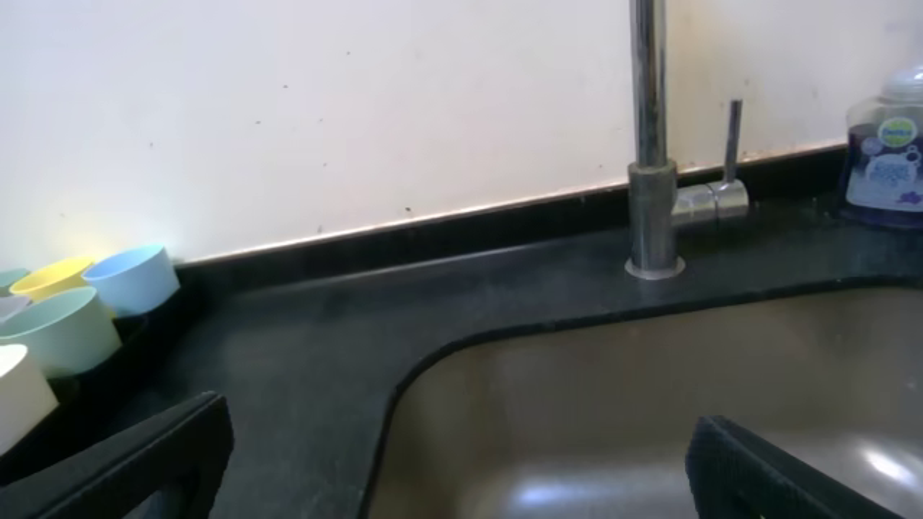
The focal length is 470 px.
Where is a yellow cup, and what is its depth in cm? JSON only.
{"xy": [55, 278], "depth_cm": 50.5}
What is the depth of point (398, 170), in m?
0.488
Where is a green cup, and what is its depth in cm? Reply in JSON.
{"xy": [65, 329], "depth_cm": 39.0}
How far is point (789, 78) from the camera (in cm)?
44.8
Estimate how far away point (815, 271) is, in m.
0.376
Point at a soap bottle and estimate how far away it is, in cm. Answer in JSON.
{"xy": [883, 173], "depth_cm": 41.7}
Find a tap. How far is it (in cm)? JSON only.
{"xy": [668, 208], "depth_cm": 38.9}
